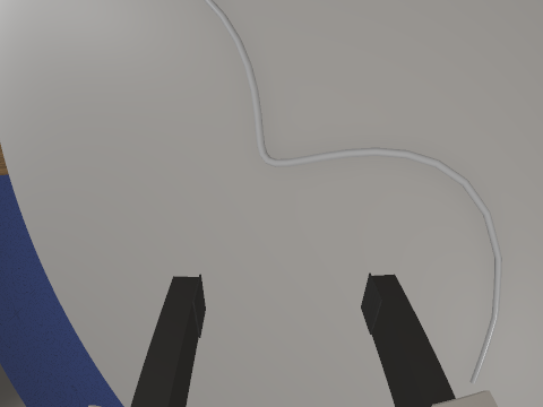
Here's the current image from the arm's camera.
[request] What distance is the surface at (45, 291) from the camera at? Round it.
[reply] 1.73 m.
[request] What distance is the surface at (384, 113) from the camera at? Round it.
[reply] 0.16 m.
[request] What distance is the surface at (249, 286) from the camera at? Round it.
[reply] 0.21 m.
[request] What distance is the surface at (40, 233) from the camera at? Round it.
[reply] 0.29 m.
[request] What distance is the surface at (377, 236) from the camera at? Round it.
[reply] 0.18 m.
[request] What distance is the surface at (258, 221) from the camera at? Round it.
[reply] 0.20 m.
